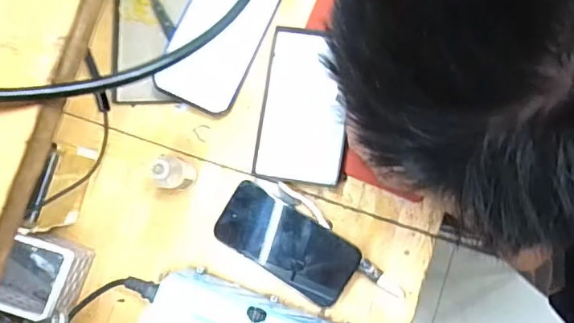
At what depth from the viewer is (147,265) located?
609mm

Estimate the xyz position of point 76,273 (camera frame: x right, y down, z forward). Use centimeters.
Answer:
(-23.3, 12.4, 57.4)

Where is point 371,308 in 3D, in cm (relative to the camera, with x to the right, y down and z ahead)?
(9.3, 16.2, 57.0)

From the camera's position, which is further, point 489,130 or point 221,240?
point 221,240

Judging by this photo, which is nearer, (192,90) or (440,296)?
(192,90)

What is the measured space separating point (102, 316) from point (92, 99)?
0.25 meters

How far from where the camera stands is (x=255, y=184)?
579mm

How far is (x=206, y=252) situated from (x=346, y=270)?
0.528 ft

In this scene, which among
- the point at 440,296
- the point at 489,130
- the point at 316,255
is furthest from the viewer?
the point at 440,296

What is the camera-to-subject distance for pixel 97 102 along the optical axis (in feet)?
2.00

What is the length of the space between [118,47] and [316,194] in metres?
0.29

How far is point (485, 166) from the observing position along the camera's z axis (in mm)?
228

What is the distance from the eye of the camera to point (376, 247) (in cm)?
57.9

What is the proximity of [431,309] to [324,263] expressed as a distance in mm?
760

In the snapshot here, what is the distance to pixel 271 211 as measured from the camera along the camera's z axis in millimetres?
576

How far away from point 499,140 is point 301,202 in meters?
0.37

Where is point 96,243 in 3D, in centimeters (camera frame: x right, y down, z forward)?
(-22.5, 9.7, 61.2)

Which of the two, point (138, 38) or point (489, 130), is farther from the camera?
point (138, 38)

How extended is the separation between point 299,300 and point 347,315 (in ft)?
0.18

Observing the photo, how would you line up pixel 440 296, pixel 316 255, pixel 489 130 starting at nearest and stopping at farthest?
pixel 489 130
pixel 316 255
pixel 440 296

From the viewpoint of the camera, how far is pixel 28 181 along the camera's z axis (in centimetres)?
21.9

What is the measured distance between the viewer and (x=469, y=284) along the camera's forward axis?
1.19 metres

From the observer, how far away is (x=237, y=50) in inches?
23.03
